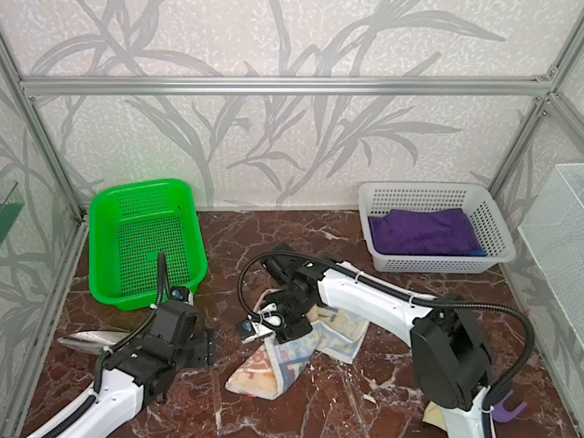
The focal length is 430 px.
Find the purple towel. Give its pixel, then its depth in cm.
(445, 230), 115.2 cm
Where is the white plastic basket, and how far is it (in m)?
(474, 198), 1.171 m
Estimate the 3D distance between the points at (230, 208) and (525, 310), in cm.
82.8
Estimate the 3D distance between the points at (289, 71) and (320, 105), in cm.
11.6
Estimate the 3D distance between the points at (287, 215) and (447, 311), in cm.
71.0
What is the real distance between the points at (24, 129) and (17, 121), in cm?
2.8
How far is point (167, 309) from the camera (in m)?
0.656
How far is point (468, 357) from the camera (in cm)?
55.5
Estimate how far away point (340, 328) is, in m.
0.988
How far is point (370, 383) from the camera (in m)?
0.915
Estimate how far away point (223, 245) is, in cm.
116.4
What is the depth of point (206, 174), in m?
1.194
